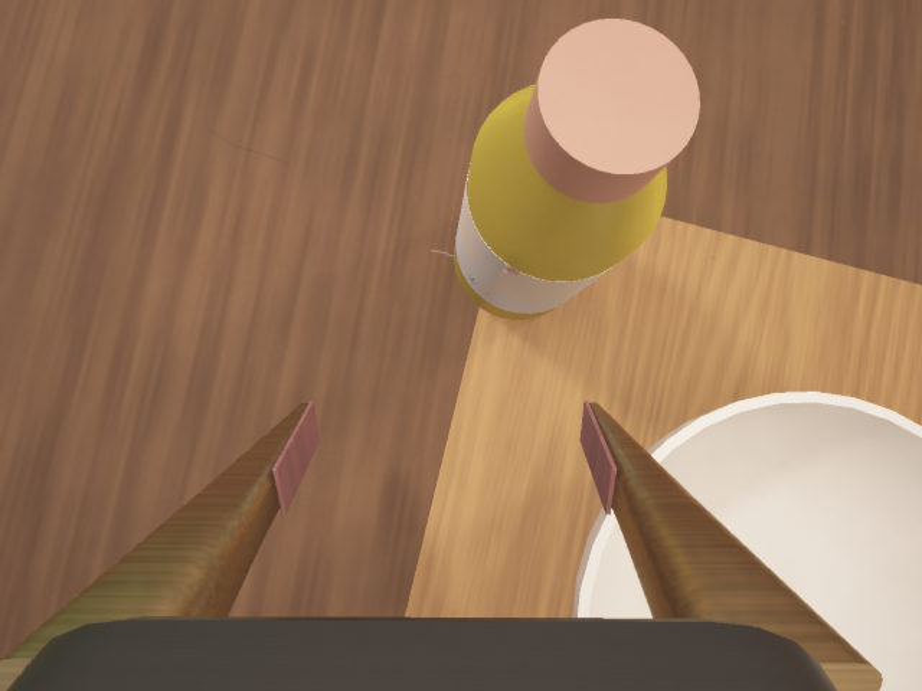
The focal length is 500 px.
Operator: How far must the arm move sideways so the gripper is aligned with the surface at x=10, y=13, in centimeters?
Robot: 16.8 cm left.
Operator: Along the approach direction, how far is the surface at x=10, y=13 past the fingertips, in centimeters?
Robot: About 9.8 cm.
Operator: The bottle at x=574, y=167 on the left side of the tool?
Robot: No.
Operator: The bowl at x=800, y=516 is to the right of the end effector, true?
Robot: Yes.
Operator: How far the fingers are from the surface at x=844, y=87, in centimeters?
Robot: About 22.0 cm.
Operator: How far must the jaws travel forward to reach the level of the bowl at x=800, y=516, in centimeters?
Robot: About 1.8 cm.
